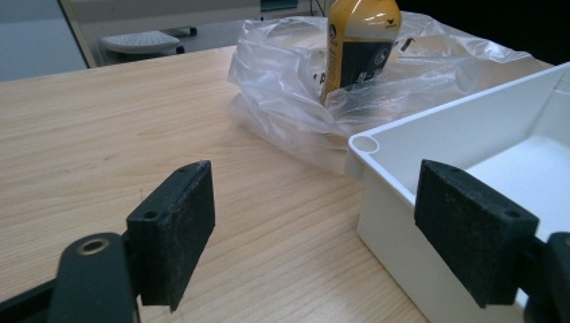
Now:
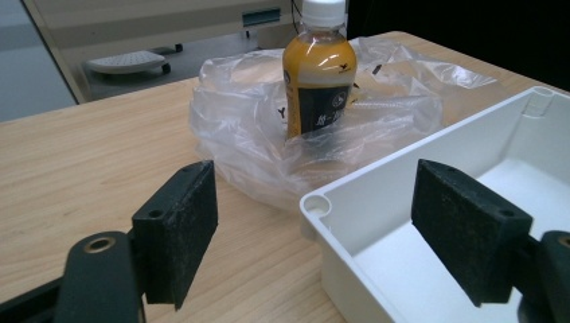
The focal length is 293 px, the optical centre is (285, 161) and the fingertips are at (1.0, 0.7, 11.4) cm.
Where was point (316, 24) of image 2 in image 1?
out of view
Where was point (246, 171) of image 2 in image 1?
[291, 117]
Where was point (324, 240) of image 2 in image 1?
[374, 171]
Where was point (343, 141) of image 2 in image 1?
[387, 92]
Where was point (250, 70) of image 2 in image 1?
[284, 37]
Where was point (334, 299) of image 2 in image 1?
[370, 244]
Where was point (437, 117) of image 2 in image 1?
[476, 79]
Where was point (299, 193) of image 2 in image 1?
[346, 135]
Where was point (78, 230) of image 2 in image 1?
[119, 173]
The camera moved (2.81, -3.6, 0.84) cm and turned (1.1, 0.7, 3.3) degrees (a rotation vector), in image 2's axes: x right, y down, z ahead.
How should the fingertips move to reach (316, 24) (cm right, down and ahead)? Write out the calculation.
Same point in image 1: out of view, so can't triangulate
Depth ~ 20.0 cm
Right of the camera = (x - centre x) * depth / focal length = (316 - 285) * 20.0 / 293 = 2.1 cm
Down from the camera = (y - centre y) * depth / focal length = (24 - 161) * 20.0 / 293 = -9.4 cm
From the fingertips = (right, down, depth) - fingertips = (2.1, -9.4, 20.0) - (1.0, 0.7, 11.4) = (1.1, -10.1, 8.6) cm
Between the fingers? no
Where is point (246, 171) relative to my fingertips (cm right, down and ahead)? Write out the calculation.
Same point in image 1: (291, 117)
Lens distortion: small
Corrected for the turn = (291, 117) rotated by (-1.1, -0.7, -3.3) degrees = (285, 123)
Parallax in y = 123 - 171 = -48 px
Pixels from centre = 123 - 161 = -38 px
Depth = (focal length * move down - pixels from centre * move ahead) / parallax = (293 * (-3.6) - (-38) * 0.84) / (-48) = (-1054.8 - (-31.92)) / (-48) = -1022.88 / (-48) = 21.3 cm
Right of the camera = (x - centre x) * depth / focal length = (246 - 285) * 21.3 / 293 = -2.8 cm
Down from the camera = (y - centre y) * depth / focal length = (171 - 161) * 21.3 / 293 = 0.7 cm
From the fingertips = (right, down, depth) - fingertips = (-2.8, 0.7, 21.3) - (1.0, 0.7, 11.4) = (-3.8, 0.0, 9.9) cm
Between the fingers? no
